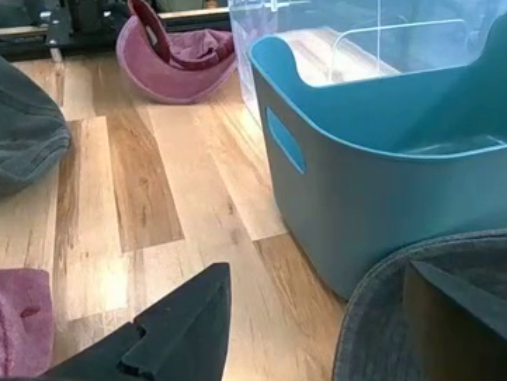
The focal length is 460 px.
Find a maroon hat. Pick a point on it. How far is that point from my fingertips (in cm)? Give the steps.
Where the fingertips would meet: pixel (323, 280), depth ≈ 10.9 cm
Maroon hat: pixel (179, 65), depth ≈ 55.3 cm
Forward = object depth - fingertip depth = 55.3 - 10.9 = 44.4 cm
Right of the fingertips ≈ -13.3 cm
Down from the fingertips ≈ -18.6 cm
Distance = √(forward² + right² + down²) = √(44.4² + (-13.3)² + (-18.6)²) = 49.9 cm
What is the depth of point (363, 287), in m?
0.23
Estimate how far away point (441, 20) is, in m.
0.36
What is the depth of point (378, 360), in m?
0.22
